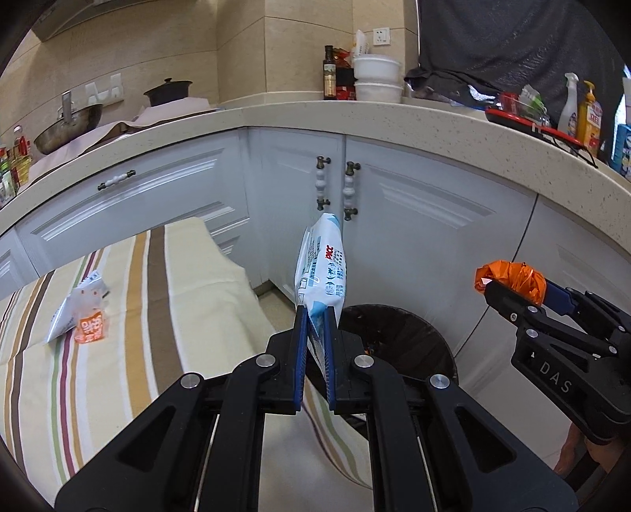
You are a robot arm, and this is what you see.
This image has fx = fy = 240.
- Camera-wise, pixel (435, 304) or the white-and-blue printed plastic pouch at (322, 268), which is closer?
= white-and-blue printed plastic pouch at (322, 268)
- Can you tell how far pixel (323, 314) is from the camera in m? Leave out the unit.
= 0.128
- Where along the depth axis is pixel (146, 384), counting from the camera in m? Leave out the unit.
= 0.148
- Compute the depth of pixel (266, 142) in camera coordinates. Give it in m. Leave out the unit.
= 0.620
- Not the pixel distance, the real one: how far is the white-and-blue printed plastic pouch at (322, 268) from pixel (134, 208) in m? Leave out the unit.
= 0.653
